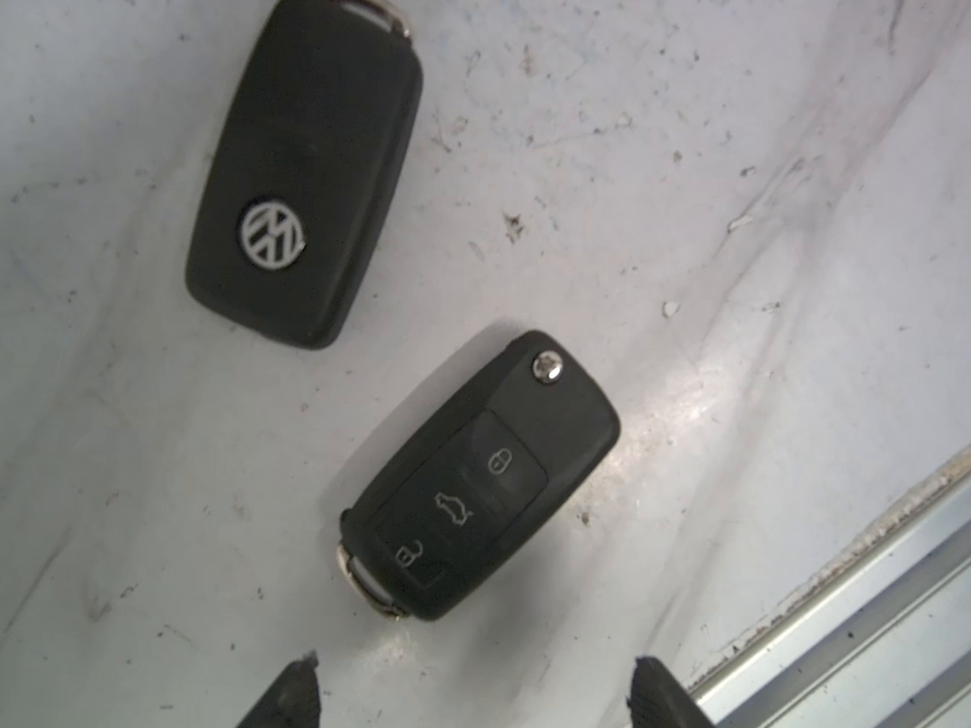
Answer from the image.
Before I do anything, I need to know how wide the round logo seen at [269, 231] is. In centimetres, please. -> My estimate is 1.2cm.
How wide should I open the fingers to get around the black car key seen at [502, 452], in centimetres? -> Best guess: 3.1cm.
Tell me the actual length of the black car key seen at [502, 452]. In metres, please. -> Roughly 0.071m at its longest.
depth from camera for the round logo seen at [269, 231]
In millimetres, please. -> Close to 94mm.
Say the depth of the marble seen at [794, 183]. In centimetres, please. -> I'd say 11.6cm.
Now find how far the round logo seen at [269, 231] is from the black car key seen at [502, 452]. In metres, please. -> Looks like 0.062m.
